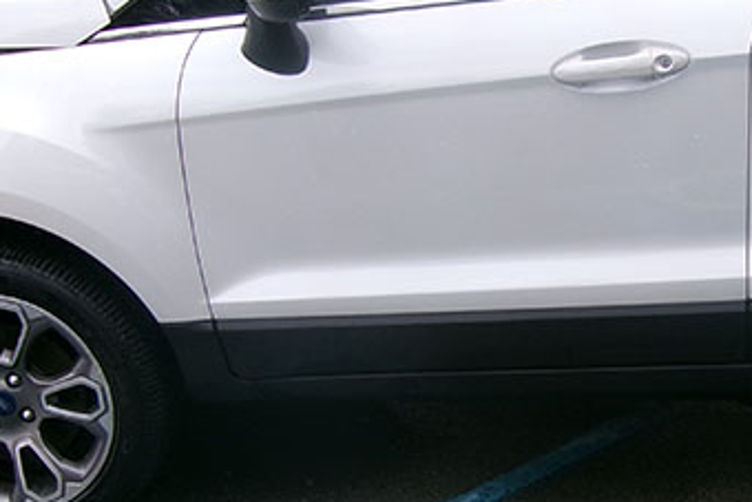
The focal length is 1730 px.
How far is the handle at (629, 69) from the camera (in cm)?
309.7
